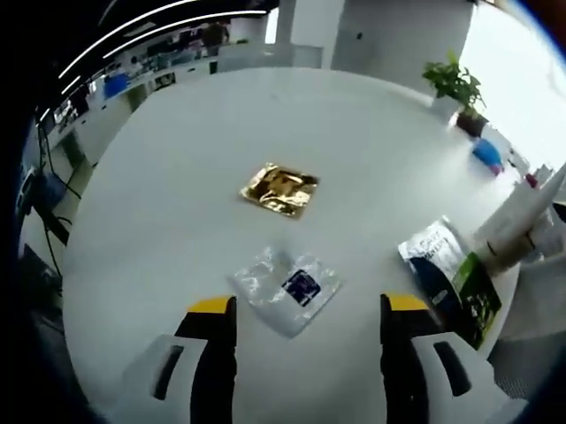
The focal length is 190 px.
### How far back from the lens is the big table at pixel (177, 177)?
18.5 centimeters.

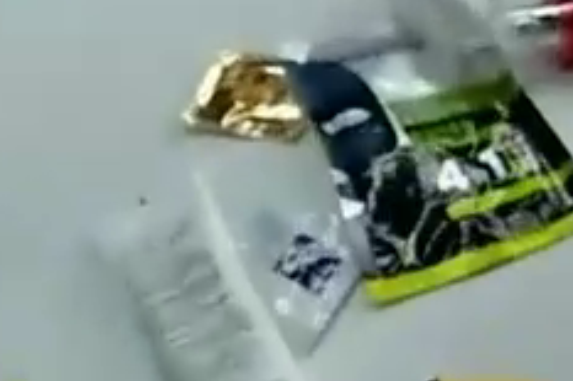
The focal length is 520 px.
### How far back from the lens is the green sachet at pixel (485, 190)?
20.6 centimeters.

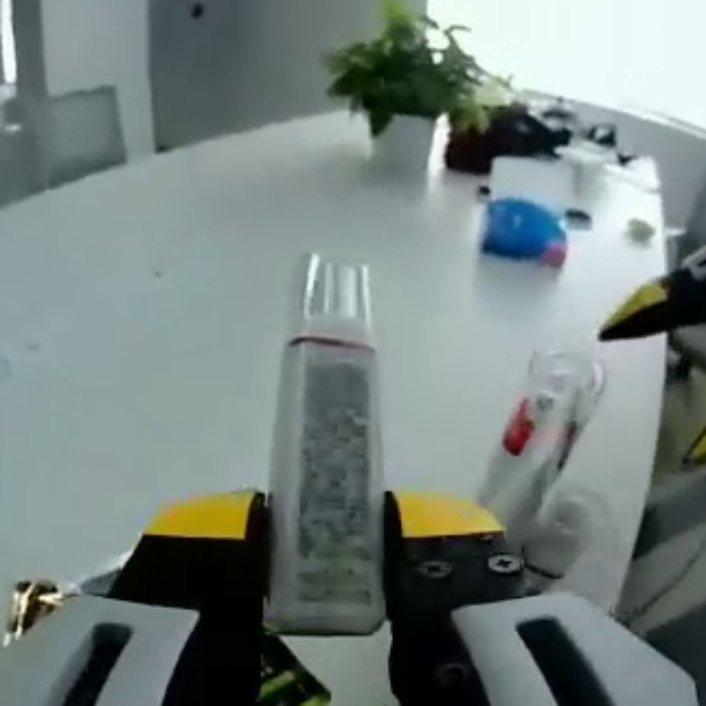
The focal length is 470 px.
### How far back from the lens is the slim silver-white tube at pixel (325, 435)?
11.7 centimeters.

